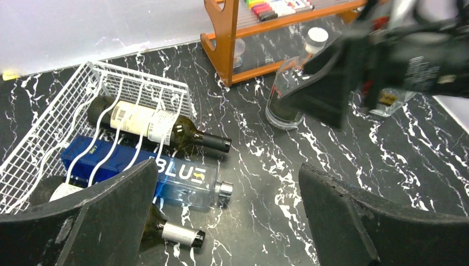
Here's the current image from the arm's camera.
**Question:** If you crop this photo from the bottom edge upward, is the blue bottle at column 189, row 185 the last of the two to be cut away, compared with the labelled bottle at column 285, row 117?
**Answer:** no

**Question:** Panning which way, left or right, would carry the dark bottle at column 160, row 229 out of view before it ever reaches the centre?
**Answer:** right

**Question:** Cropping away the upper part of the picture bit by bit, which of the labelled bottle at column 285, row 117 or the dark bottle at column 160, row 229 is the last to remain?
**Answer:** the dark bottle

**Question:** After spinning the image half a turn, is the wine bottle at column 159, row 122 on the left-hand side?
**Answer:** no

**Question:** If this photo were flipped upside down, would the dark bottle at column 160, row 229 appear above the wine bottle at column 159, row 122?
**Answer:** yes

**Question:** Relative to the labelled bottle at column 285, row 117, is a rightward gripper move in the camera view a move away from or toward it?
**Answer:** toward

